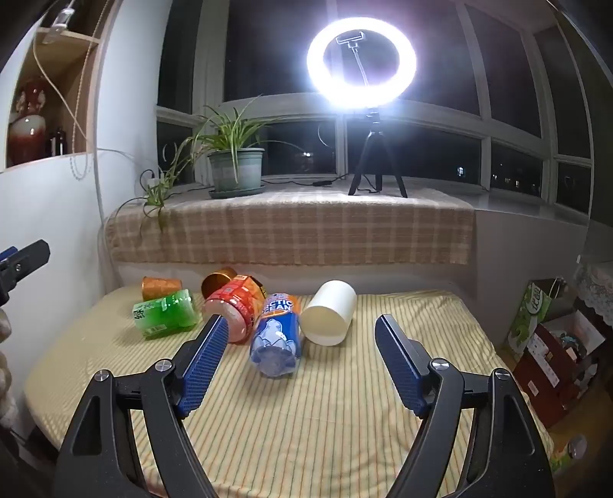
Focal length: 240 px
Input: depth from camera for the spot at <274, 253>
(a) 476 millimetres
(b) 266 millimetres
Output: (a)
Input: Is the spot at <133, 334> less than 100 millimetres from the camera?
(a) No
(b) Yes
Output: (a)
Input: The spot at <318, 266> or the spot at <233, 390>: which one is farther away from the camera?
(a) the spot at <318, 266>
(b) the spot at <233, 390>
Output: (a)
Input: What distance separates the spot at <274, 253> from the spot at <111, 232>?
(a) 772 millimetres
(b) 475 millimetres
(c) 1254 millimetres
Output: (b)
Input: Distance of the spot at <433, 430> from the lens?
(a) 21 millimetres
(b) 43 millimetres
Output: (b)
